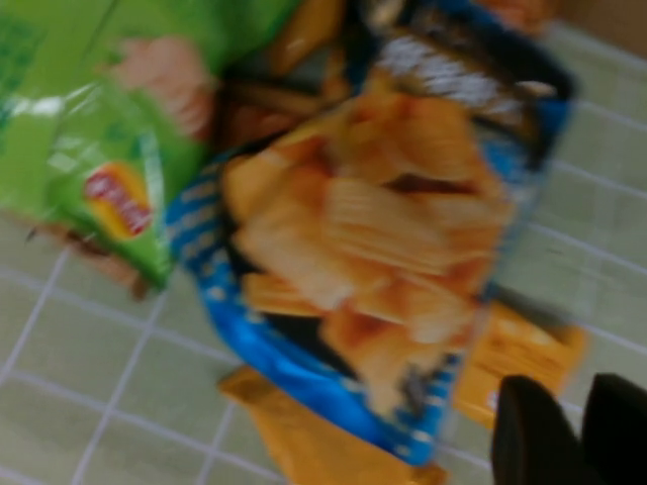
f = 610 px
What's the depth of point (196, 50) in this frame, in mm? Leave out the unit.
243
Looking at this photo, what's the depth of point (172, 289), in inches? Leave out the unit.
11.4
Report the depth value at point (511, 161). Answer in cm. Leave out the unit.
29.7
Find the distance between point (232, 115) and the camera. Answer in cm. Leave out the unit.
29.8
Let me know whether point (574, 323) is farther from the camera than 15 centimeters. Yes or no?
yes
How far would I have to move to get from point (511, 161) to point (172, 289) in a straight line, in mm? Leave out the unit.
173
